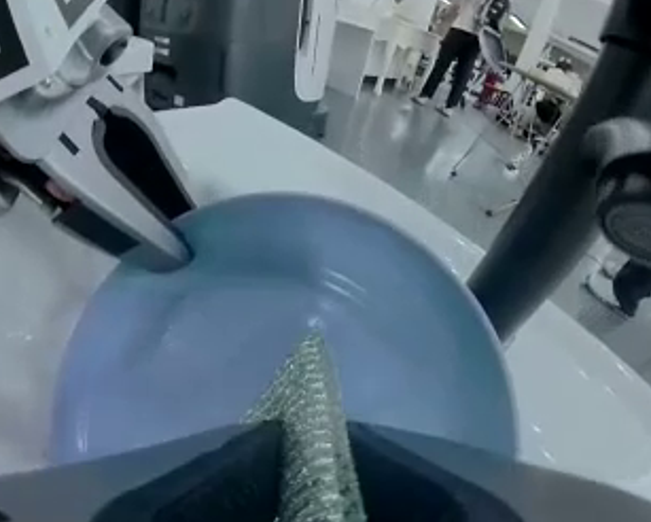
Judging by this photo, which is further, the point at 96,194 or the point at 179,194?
the point at 179,194

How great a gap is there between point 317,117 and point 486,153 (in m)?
1.71

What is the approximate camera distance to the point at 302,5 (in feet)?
3.17

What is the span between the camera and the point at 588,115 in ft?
0.31

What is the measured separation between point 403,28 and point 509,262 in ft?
11.30

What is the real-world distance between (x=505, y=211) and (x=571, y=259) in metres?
1.73

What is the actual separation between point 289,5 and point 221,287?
1.18m

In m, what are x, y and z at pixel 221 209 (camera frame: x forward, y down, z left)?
(0.162, -0.027, 0.055)

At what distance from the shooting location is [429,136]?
230.7 cm

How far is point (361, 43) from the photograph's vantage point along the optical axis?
7.546 ft

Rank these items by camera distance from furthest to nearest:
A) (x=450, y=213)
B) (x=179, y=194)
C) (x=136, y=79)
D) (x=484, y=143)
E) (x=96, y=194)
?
(x=484, y=143) → (x=450, y=213) → (x=136, y=79) → (x=179, y=194) → (x=96, y=194)

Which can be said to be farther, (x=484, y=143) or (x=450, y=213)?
(x=484, y=143)

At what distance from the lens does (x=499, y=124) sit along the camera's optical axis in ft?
12.84

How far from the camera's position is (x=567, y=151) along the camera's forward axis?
0.347 ft

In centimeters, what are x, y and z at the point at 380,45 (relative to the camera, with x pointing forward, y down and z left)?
(279.2, -212.2, -55.1)

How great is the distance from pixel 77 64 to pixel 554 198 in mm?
211

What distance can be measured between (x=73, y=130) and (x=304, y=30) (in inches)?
48.25

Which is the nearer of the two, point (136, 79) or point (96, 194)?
point (96, 194)

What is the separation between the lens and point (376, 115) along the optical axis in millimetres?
2366

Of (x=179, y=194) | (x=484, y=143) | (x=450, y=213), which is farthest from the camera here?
(x=484, y=143)

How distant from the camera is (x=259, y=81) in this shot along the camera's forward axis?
1041 mm

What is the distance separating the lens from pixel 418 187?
1.51 meters

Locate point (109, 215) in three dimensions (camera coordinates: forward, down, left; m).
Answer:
(0.131, -0.021, 0.100)
